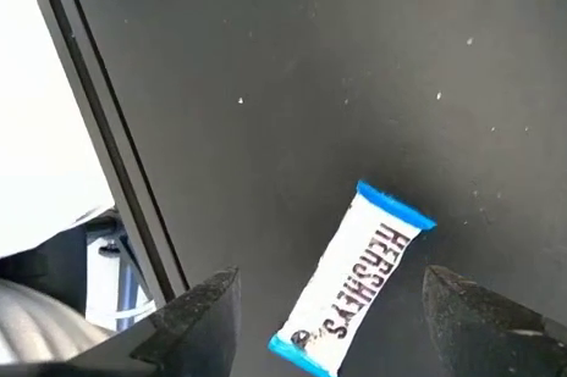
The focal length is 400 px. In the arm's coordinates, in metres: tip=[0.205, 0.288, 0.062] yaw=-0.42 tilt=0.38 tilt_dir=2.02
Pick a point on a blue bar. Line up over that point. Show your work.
Blue bar: at (352, 281)
Going straight down, the gripper lands at: (362, 251)
Gap right in the picture ≈ -0.004 m
Gap up in the picture ≈ -0.011 m
Picture right, in the arm's axes = (cos(yaw), sin(yaw)) = (cos(-0.42), sin(-0.42)) = (0.913, -0.408)
Picture up, in the arm's axes = (-sin(yaw), cos(yaw)) = (0.408, 0.913)
Move = gap right × picture right + gap up × picture up = -0.004 × (0.913, -0.408) + (-0.011) × (0.408, 0.913) = (-0.008, -0.008) m
Goal = tip + move = (0.205, 0.288) + (-0.008, -0.008) = (0.197, 0.280) m
Length of the move = √((-0.008)² + (-0.008)²) = 0.011 m
Lined up to begin with (within 0.02 m)? 0.011 < 0.02, so yes
